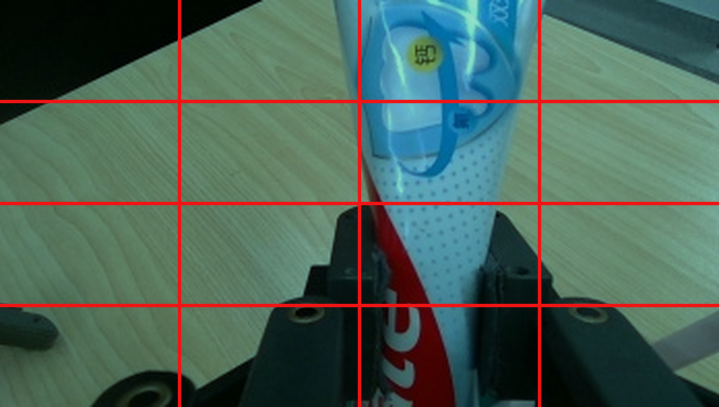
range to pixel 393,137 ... 7.4 cm.
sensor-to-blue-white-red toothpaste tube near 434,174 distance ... 7.5 cm.
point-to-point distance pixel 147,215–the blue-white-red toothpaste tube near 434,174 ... 25.3 cm.
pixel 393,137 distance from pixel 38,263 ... 27.9 cm.
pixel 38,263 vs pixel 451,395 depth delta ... 18.8 cm.
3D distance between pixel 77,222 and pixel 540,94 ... 31.9 cm.
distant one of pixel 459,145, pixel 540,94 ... Pixel 540,94.
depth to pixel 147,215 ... 28.3 cm.
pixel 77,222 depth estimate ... 28.6 cm.
